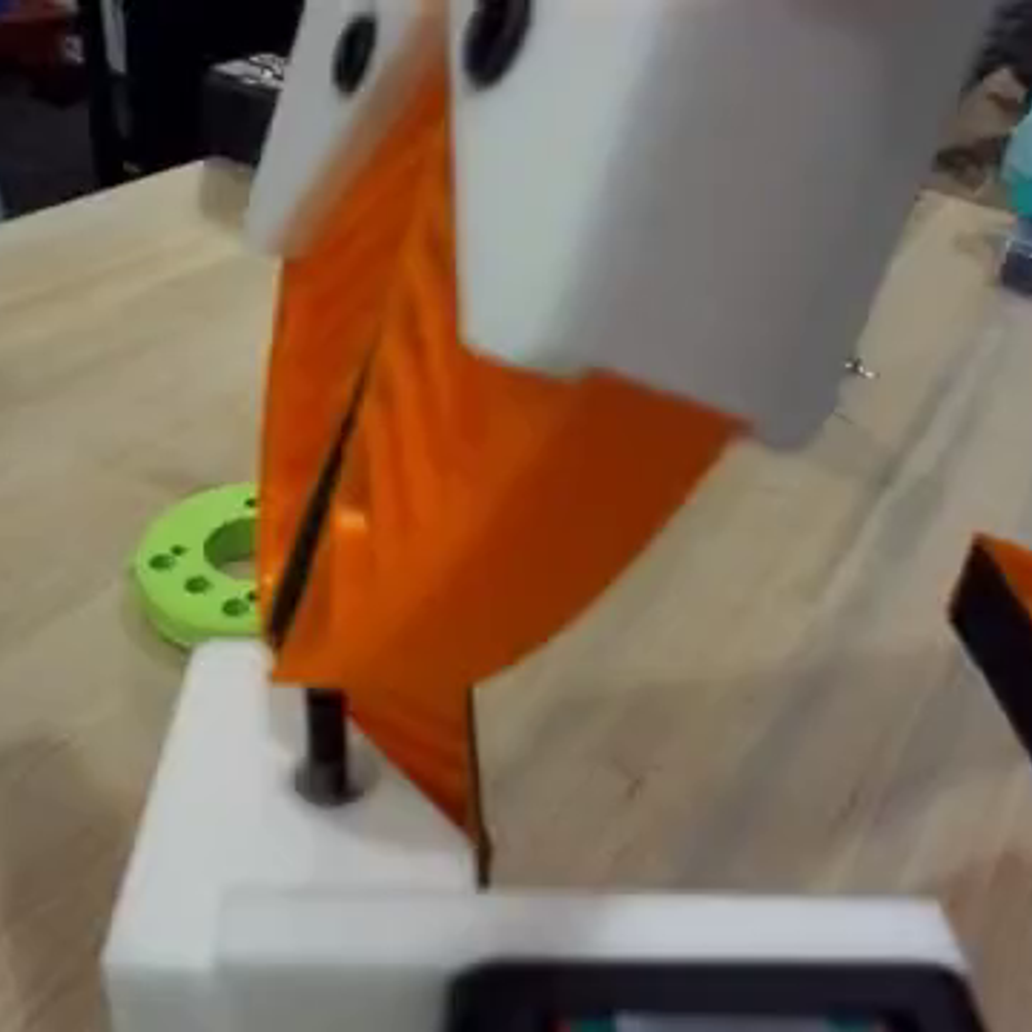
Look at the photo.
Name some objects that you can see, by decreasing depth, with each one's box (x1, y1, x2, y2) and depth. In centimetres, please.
green plastic ring: [132, 484, 261, 648], 39.5 cm
white plastic device: [103, 642, 963, 1032], 9.5 cm

